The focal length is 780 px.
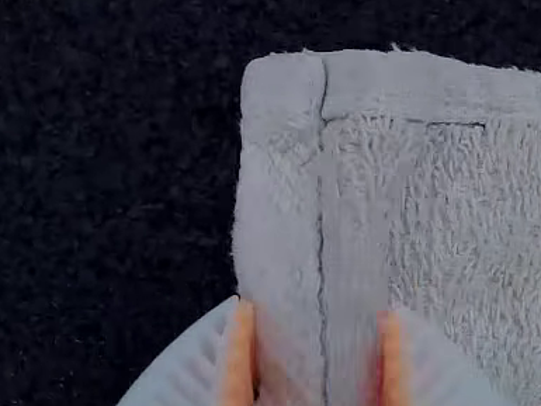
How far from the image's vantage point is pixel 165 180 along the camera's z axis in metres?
0.116

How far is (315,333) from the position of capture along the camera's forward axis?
120mm

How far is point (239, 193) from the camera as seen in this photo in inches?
4.66

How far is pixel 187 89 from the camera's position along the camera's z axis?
0.119 meters

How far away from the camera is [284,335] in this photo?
0.119 m

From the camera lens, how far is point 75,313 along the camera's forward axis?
4.38 inches

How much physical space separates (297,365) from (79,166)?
0.046 m

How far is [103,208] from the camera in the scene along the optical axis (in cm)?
11.4

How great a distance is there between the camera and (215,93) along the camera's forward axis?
0.390 feet

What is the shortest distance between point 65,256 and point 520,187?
0.076 meters

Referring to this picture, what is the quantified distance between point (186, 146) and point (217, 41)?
0.018 metres

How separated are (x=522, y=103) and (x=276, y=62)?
0.144ft

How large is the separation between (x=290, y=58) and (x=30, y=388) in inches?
2.59

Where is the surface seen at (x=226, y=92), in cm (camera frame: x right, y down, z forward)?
(-0.7, -1.7, 11.9)

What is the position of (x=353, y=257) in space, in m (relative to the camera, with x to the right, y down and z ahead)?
(0.013, 0.009, 0.122)

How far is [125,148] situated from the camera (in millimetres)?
116

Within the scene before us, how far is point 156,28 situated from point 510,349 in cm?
7.8

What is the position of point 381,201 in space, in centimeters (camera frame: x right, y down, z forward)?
(1.8, 0.0, 12.3)
